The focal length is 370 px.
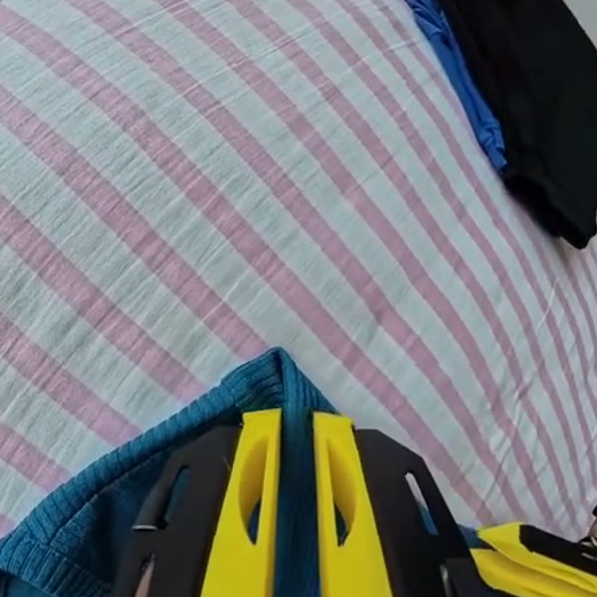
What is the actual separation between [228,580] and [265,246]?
165mm

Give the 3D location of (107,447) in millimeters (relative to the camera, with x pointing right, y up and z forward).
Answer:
(-91, -65, 152)

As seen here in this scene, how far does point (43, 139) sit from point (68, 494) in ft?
0.539

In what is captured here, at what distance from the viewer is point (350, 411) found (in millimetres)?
213

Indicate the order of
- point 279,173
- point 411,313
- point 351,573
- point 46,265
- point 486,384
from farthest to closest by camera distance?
point 486,384
point 411,313
point 279,173
point 46,265
point 351,573

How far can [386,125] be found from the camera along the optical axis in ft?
0.826

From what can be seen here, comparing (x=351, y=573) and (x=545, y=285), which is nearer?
(x=351, y=573)

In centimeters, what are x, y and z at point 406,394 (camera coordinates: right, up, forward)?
(7.2, -6.0, 23.6)

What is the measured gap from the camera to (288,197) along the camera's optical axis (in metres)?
0.210

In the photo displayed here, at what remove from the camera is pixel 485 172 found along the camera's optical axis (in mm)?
300

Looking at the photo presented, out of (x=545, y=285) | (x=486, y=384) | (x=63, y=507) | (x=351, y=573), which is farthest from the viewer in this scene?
(x=545, y=285)

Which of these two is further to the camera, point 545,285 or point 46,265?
point 545,285

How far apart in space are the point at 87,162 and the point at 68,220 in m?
0.030

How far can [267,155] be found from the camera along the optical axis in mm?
207

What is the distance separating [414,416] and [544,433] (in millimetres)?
208

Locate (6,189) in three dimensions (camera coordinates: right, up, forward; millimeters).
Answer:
(-130, 60, 142)

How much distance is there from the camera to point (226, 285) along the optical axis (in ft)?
0.620

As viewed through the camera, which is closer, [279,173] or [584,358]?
[279,173]

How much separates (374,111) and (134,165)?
160 millimetres

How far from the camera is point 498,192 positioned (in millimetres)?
306

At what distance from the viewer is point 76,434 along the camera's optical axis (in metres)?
0.146

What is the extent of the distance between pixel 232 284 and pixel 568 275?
36.7 cm

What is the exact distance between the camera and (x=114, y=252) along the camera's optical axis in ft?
0.540
